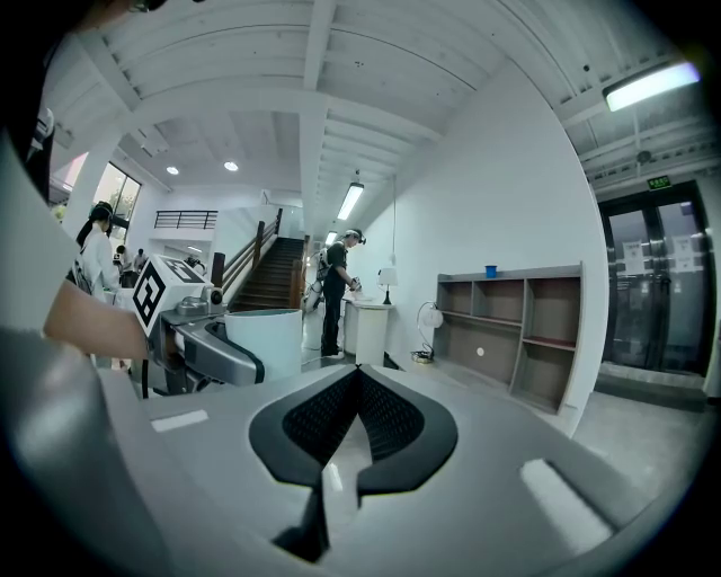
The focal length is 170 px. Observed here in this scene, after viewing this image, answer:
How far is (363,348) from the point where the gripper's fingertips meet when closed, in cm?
162.1

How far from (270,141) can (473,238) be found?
307.7 centimetres

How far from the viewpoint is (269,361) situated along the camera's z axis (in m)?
0.127

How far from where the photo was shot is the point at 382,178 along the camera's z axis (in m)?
2.342

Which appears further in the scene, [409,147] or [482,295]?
[409,147]

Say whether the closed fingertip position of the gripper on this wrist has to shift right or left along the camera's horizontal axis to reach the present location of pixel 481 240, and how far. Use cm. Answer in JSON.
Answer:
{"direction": "right", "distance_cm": 79.9}

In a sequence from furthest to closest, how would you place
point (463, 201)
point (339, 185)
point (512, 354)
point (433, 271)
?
point (339, 185)
point (433, 271)
point (463, 201)
point (512, 354)

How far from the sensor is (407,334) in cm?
176.7

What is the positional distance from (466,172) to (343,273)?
1.598 meters

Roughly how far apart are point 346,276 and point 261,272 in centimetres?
301.5

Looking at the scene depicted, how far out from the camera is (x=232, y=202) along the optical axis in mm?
2799

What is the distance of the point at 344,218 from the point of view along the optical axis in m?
3.083

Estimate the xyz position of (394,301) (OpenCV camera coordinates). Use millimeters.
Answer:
(407, 200, 2080)

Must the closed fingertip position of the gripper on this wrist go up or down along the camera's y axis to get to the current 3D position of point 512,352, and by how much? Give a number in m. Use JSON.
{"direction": "down", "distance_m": 0.308}

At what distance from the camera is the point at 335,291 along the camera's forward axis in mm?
2066

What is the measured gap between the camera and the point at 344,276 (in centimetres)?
203.5

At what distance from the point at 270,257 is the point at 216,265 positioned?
2.163 metres

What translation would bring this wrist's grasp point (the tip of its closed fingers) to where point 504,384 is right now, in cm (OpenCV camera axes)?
(77.4, 48.5, 57.6)

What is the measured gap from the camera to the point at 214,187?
2.647 m

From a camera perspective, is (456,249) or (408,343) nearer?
(456,249)

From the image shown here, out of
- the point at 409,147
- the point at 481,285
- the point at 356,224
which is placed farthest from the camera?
the point at 356,224

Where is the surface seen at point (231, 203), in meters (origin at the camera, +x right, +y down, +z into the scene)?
(-2.672, -1.679, 2.784)

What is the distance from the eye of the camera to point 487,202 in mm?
910

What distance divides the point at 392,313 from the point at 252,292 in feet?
10.122

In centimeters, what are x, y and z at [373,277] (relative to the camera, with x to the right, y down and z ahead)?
(18.5, -12.4, 275.3)

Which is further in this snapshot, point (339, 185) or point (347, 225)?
point (347, 225)

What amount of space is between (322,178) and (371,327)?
2.336 m
